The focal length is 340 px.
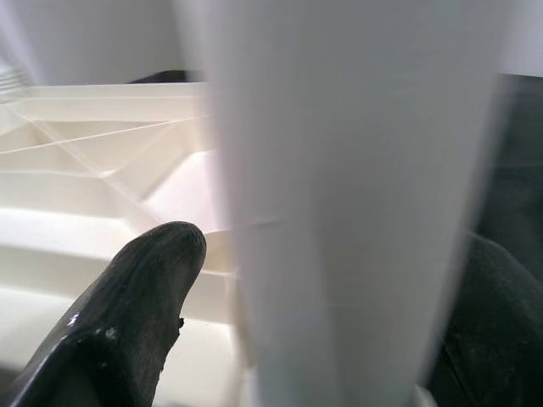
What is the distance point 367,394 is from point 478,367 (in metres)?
0.021

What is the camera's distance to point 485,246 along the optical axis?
6.9 cm

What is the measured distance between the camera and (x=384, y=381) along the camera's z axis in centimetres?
6.7

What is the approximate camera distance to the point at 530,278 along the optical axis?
0.066m

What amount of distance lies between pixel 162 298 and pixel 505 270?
0.071 metres

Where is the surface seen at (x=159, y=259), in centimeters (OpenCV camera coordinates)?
(-2.3, 1.3, 7.1)

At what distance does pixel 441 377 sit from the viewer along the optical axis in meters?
0.070

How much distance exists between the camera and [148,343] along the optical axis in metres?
0.072

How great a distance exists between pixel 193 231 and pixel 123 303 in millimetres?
31

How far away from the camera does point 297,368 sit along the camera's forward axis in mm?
67

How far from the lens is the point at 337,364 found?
65 mm

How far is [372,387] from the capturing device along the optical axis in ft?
0.220

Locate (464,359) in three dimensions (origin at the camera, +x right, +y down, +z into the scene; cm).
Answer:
(3.7, 3.1, 6.6)

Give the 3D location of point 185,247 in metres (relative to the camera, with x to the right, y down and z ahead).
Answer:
(-0.021, 0.012, 0.083)

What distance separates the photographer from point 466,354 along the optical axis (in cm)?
6.5

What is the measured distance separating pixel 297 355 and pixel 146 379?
0.097ft
